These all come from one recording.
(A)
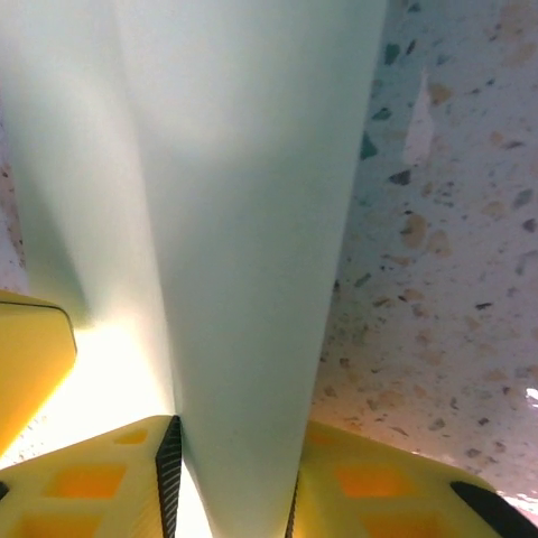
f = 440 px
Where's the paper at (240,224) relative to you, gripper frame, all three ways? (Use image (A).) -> Right by 0.1 inches; up by 1.8 inches; forward by 0.2 inches.
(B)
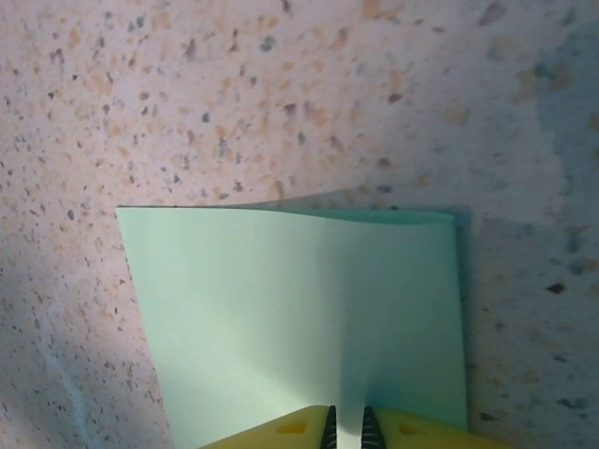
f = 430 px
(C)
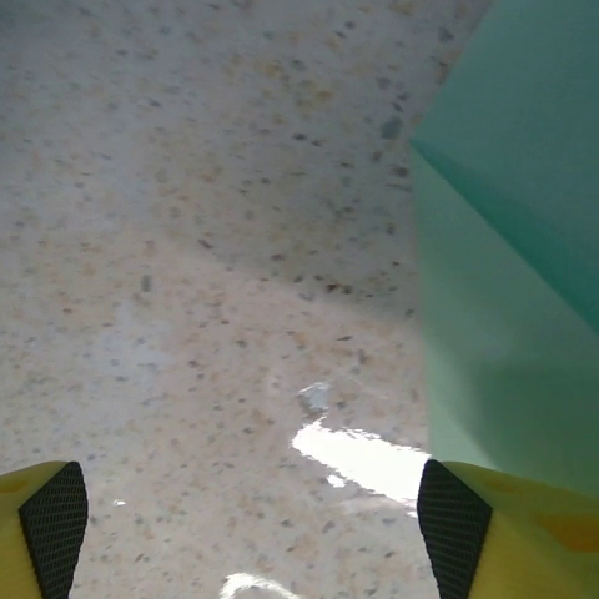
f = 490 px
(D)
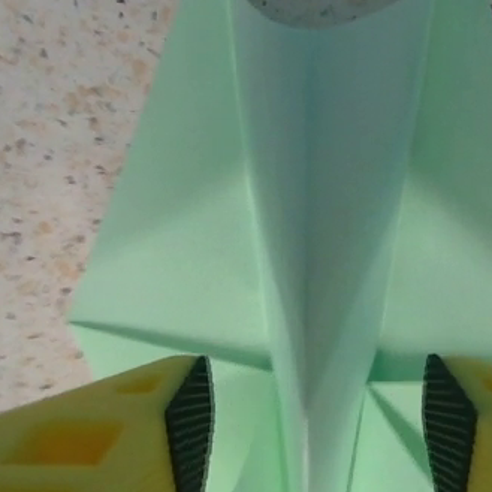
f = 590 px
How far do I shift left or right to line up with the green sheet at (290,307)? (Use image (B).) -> Left by 0.5 inches.
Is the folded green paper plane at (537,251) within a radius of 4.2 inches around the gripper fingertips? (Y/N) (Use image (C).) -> Y.
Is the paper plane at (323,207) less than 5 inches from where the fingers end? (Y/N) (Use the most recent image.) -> Y.
